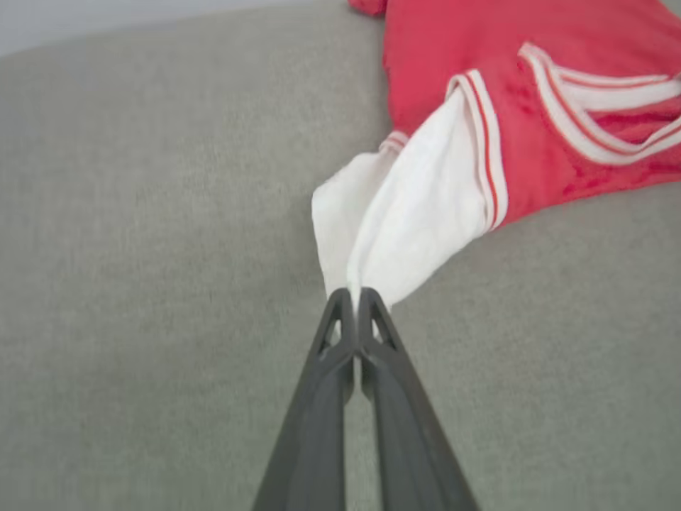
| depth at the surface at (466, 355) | 19.4 cm. |
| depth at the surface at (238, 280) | 20.5 cm. |
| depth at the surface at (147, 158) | 23.9 cm. |
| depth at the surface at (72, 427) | 18.0 cm. |
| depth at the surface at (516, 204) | 19.6 cm. |
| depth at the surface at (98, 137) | 24.8 cm. |
